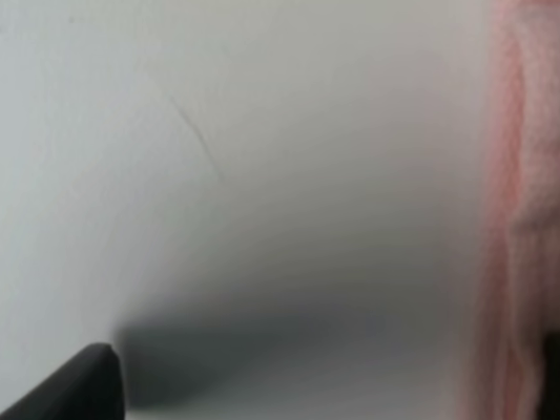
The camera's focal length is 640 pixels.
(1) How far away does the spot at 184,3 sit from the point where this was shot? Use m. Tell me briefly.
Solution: Seen from the camera, the spot at 184,3 lies at a depth of 0.099 m.
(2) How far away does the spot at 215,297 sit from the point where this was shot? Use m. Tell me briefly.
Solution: Seen from the camera, the spot at 215,297 lies at a depth of 0.116 m.
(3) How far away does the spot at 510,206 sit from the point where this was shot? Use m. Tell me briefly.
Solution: Seen from the camera, the spot at 510,206 lies at a depth of 0.106 m.
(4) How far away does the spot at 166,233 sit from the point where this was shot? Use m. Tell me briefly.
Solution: Seen from the camera, the spot at 166,233 lies at a depth of 0.112 m.
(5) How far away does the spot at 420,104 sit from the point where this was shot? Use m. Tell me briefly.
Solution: Seen from the camera, the spot at 420,104 lies at a depth of 0.100 m.
